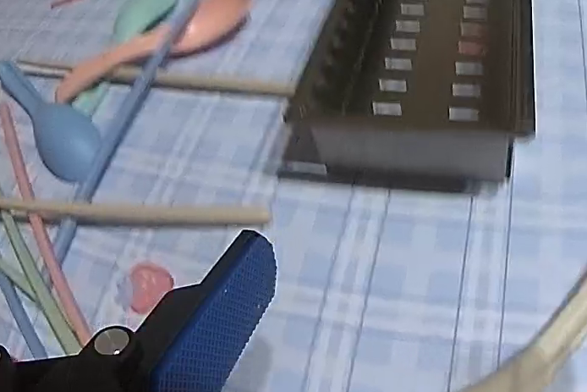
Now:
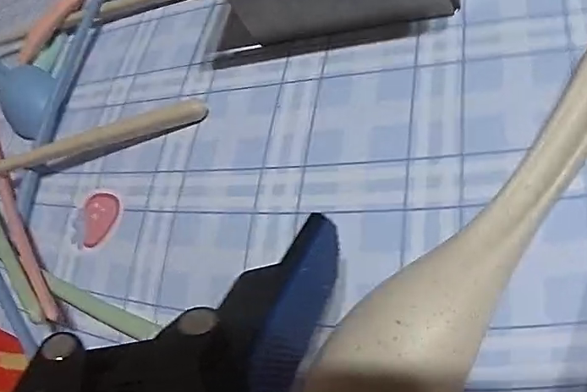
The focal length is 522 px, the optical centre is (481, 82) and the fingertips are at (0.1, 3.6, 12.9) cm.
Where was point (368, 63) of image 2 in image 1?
[428, 213]
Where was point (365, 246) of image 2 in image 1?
[421, 366]
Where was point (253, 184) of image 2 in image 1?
[318, 297]
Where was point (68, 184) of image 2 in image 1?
[113, 245]
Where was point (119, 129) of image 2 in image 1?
[181, 213]
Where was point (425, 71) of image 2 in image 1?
[476, 231]
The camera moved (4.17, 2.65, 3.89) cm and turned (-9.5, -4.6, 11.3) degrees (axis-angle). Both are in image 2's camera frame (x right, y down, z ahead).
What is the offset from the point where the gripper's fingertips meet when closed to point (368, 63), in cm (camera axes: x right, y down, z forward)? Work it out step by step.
In image 1: (428, 213)
Lens distortion: small
Corrected for the turn = (428, 213) rotated by (9.5, 4.6, -11.3) degrees = (488, 128)
Parallax in x = 488 - 368 = 120 px
Pixels from centre = 488 - 481 = 7 px
Depth = (focal length * move right - pixels from centre * move ahead) / parallax = (522 * 4.17 - 7 * 3.89) / 120 = (2176.74 - 27.23) / 120 = 2149.51 / 120 = 17.9 cm
Right of the camera = (x - centre x) * depth / focal length = (368 - 481) * 17.9 / 522 = -3.9 cm
Down from the camera = (y - centre y) * depth / focal length = (63 - 82) * 17.9 / 522 = -0.7 cm
Offset = (right, down, depth) - fingertips = (-3.9, -0.7, 17.9) - (0.1, 3.6, 12.9) = (-4.0, -4.3, 5.0) cm
Between the fingers? no
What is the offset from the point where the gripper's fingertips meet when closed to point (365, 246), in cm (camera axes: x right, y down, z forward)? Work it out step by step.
In image 1: (421, 366)
Lens distortion: large, but it has little effect on this depth
Corrected for the turn = (421, 366) rotated by (9.5, 4.6, -11.3) degrees = (510, 264)
Parallax in x = 510 - 365 = 145 px
Pixels from centre = 510 - 481 = 29 px
Depth = (focal length * move right - pixels from centre * move ahead) / parallax = (522 * 4.17 - 29 * 3.89) / 145 = (2176.74 - 112.81) / 145 = 2063.93 / 145 = 14.2 cm
Right of the camera ~ -3.3 cm
Down from the camera ~ 4.7 cm
Offset = (right, down, depth) - fingertips = (-3.3, 4.7, 14.2) - (0.1, 3.6, 12.9) = (-3.4, 1.1, 1.3) cm
Between the fingers? maybe
